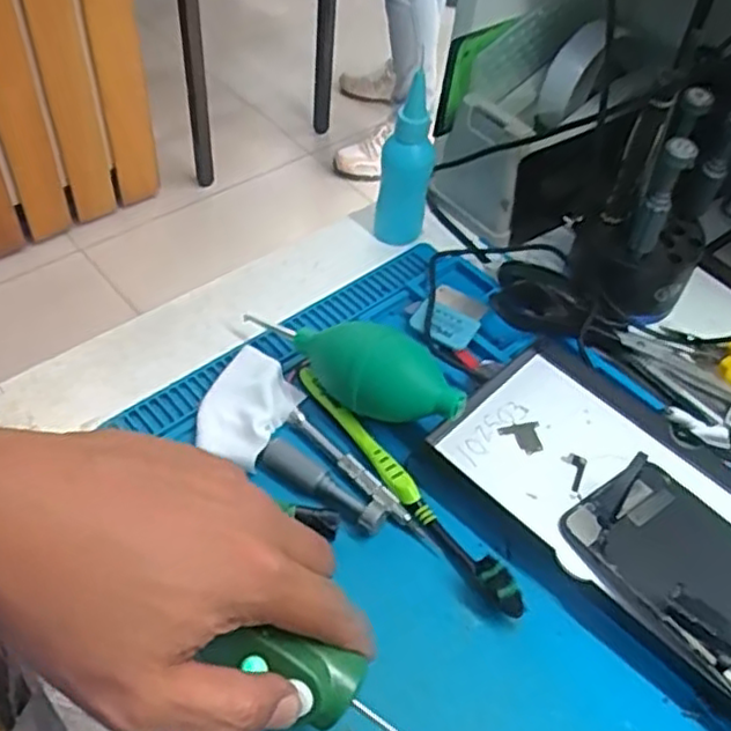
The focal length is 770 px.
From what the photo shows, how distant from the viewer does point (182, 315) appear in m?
0.49

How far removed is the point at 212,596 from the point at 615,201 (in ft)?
1.13

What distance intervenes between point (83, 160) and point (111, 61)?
0.687ft

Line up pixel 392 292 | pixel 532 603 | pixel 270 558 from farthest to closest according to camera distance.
pixel 392 292 > pixel 532 603 > pixel 270 558

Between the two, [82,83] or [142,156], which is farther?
[142,156]

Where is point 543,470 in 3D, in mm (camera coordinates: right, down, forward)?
(97, 57, 418)

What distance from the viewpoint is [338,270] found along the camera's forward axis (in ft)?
1.74

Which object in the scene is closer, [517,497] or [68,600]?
[68,600]

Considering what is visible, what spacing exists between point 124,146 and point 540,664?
4.917 ft

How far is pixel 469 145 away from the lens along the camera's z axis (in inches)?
20.72

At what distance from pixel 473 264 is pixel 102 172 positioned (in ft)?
4.25

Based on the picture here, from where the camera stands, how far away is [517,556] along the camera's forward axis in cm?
39.9

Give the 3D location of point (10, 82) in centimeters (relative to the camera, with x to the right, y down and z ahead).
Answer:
(-63.8, -50.9, 137.9)

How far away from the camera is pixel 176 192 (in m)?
1.72

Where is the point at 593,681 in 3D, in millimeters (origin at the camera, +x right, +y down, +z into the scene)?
(105, 146, 354)

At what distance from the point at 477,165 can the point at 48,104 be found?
121.3 cm

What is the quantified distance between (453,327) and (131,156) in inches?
52.51

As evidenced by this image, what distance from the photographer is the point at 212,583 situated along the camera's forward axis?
0.25 m

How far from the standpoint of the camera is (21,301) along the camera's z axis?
1.59 meters

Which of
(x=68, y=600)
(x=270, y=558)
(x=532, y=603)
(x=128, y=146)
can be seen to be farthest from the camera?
(x=128, y=146)

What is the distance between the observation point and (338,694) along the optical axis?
0.984 ft

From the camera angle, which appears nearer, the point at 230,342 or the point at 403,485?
the point at 403,485

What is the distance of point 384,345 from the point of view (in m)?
0.41
